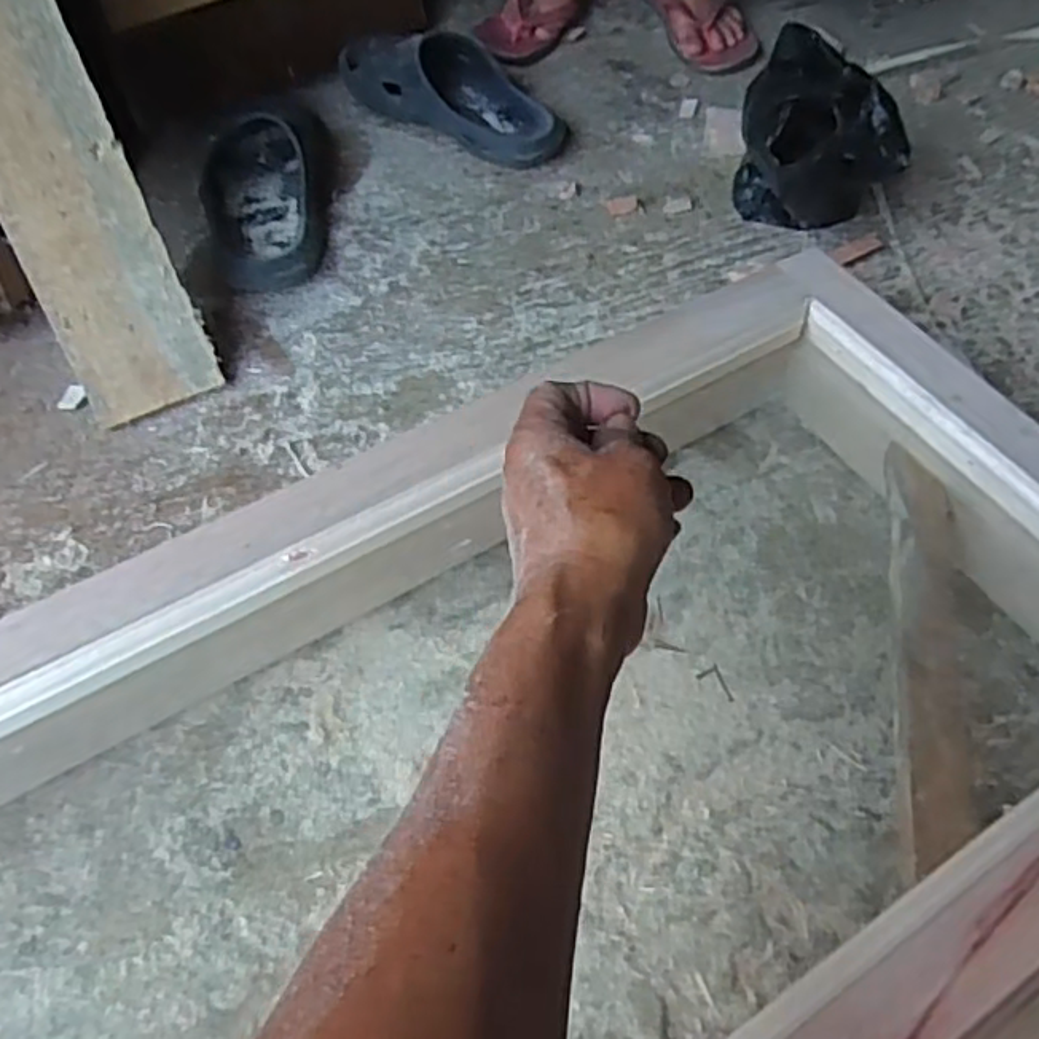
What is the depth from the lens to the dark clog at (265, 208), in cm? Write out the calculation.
Edge pixels: (269, 102), (269, 292)
True span across the line of sight ≈ 18.6 cm
Span in pixels = 292 − 102 = 190 px
Focal length ≈ 900 px
Distance = focal length × true span ÷ span in pixels = 900 × 18.6 ÷ 190 = 88.1 cm
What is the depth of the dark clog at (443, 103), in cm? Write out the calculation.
Edge pixels: (345, 48), (568, 141)
True span across the line of sight ≈ 26.2 cm
Span in pixels = √((568 − 345)² + (141 − 48)²) = 242 px
Distance = focal length × true span ÷ span in pixels = 900 × 26.2 ÷ 242 = 97.4 cm
